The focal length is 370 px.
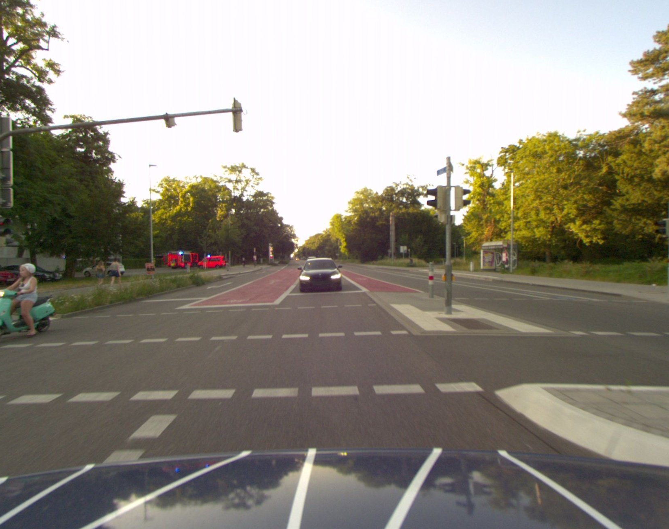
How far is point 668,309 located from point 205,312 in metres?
14.7

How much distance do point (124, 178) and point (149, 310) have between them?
58.1ft

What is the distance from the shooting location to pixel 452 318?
9.70 m

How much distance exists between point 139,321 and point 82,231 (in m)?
19.7

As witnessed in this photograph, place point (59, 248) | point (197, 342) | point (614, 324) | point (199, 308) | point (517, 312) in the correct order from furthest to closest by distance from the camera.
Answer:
point (59, 248) → point (199, 308) → point (517, 312) → point (614, 324) → point (197, 342)

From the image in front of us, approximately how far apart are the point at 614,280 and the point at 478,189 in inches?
1975

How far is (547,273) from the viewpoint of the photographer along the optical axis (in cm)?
2812

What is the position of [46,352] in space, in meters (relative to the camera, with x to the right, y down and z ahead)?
(-5.73, 1.74, 6.98)

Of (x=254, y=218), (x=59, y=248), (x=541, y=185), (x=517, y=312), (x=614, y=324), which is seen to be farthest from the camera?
(x=254, y=218)

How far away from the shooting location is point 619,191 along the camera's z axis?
58.1 metres

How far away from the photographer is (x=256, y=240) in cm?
7829

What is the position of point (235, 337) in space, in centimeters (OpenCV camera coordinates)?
(-215, 157, 780)

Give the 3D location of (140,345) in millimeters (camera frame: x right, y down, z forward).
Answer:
(-3972, 1644, 7278)

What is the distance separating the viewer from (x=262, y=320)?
32.2 ft

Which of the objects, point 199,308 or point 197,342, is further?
point 199,308

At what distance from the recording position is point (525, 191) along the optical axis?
4288 cm

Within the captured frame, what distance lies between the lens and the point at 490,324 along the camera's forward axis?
887 cm

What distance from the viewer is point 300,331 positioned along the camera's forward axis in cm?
824

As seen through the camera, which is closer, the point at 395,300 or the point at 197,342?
the point at 197,342

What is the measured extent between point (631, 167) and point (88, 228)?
6044 cm

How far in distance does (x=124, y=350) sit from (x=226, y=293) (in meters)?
11.1

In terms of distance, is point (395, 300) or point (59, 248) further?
point (59, 248)

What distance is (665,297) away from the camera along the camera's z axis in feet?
48.2
